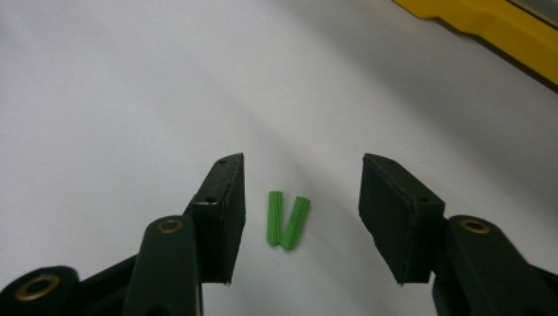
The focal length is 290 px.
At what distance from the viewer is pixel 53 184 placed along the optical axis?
5.75 inches

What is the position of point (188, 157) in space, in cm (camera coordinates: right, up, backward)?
(-4.6, 0.1, -14.9)

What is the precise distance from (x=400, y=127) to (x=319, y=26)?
0.08 m

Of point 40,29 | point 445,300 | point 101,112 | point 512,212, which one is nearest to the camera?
point 445,300

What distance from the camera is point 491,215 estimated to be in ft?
0.44

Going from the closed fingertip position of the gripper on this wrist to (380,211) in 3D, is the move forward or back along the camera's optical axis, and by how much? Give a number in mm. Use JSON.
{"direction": "back", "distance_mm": 26}

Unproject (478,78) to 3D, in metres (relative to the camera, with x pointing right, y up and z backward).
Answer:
(0.112, 0.045, -0.158)

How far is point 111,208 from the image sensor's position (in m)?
0.14

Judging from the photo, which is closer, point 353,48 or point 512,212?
point 512,212

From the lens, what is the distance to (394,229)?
7.9 centimetres

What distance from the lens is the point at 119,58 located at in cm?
17.2

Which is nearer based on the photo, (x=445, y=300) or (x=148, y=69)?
(x=445, y=300)

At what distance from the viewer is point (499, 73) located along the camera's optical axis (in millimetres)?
159

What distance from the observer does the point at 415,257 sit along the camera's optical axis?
72 mm

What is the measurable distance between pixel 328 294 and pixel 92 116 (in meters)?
0.15

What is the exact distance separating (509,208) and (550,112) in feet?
0.20

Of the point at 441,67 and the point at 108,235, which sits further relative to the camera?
the point at 441,67

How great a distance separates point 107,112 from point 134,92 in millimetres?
19

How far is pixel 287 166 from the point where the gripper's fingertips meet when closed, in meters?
0.03

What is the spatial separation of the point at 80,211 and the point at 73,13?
0.441ft

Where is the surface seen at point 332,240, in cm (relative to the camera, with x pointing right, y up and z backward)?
(2.5, -3.8, -13.3)

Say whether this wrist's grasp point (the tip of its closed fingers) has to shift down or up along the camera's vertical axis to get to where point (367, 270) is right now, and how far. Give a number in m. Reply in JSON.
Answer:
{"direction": "down", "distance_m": 0.042}

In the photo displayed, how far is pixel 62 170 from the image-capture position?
0.15m

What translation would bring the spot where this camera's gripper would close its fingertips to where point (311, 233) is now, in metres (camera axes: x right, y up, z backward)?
(0.007, -0.027, -0.022)

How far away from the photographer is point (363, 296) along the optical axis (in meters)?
0.12

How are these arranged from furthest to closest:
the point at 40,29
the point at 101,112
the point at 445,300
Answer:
the point at 40,29 > the point at 101,112 > the point at 445,300

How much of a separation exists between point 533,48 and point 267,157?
0.469 feet
